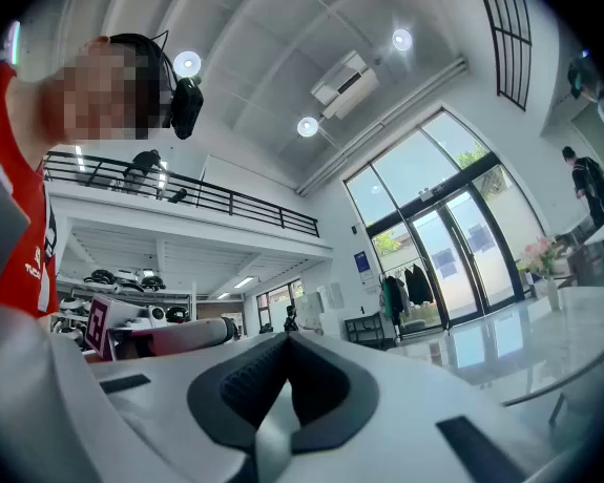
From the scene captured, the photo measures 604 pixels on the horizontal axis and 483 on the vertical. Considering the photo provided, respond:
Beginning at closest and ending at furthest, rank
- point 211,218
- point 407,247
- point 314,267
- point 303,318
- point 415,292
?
point 211,218
point 415,292
point 407,247
point 303,318
point 314,267

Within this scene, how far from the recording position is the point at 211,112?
2.925 metres

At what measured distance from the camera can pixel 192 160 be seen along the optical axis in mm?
3252

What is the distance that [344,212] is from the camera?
3706 millimetres

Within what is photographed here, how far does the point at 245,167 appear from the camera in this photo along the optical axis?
11.569 ft

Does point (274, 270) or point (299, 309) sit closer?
point (299, 309)

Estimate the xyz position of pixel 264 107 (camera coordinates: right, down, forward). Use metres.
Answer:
(-0.825, -3.134, 3.023)

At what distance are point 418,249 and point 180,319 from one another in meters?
3.856

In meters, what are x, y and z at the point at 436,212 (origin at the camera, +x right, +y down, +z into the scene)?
(2.552, -0.566, 2.527)

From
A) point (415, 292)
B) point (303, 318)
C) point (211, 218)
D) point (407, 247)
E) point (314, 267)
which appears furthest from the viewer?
point (314, 267)

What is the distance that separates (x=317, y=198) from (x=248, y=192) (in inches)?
78.01

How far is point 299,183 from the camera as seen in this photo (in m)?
4.476

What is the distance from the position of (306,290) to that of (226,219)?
110.69 inches

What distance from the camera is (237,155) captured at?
3.450m

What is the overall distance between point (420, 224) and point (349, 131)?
9.325ft

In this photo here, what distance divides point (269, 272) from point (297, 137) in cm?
386.1

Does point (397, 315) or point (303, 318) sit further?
point (303, 318)

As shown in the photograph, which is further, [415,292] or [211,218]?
[415,292]

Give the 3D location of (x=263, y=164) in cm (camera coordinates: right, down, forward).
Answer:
(-98.6, -201.7, 383.1)

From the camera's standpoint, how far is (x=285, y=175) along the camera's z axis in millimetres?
4160

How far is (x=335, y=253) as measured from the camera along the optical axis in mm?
3673

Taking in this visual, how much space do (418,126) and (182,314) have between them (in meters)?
5.458

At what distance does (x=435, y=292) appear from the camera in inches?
89.08
